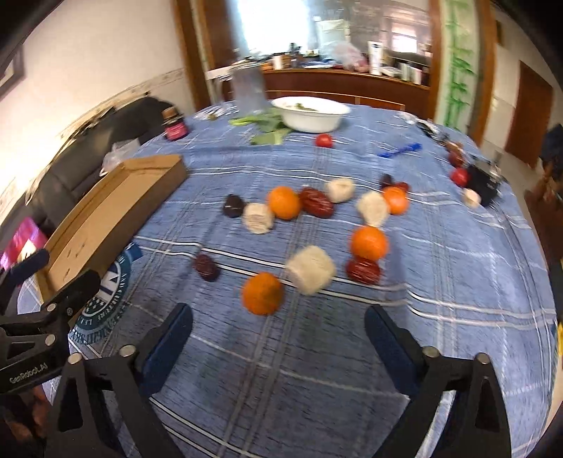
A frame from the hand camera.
Which is at a greater distance from the camera, the white bowl or the wrinkled dark red date at <315, 202>?
=> the white bowl
Set the gripper width for the wrinkled dark red date at <315, 202>: how wide is it?
=> 27 mm
Give an estimate of the distance between the white bowl at <325, 118> and the wrinkled dark red date at <315, 202>.
=> 217 mm
